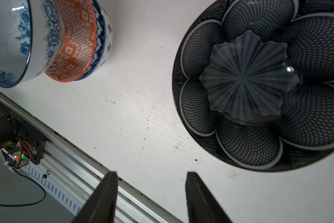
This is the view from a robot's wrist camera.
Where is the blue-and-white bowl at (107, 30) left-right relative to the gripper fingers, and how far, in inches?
2.1 in to the left.
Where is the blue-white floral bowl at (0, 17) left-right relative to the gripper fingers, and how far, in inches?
6.7 in to the left.
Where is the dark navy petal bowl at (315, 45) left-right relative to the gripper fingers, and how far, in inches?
4.5 in to the right.
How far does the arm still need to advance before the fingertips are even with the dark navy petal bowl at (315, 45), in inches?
Approximately 2.0 in.
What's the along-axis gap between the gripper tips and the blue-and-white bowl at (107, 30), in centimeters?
Approximately 14.7 cm.
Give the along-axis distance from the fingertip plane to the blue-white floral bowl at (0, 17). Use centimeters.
Approximately 13.5 cm.
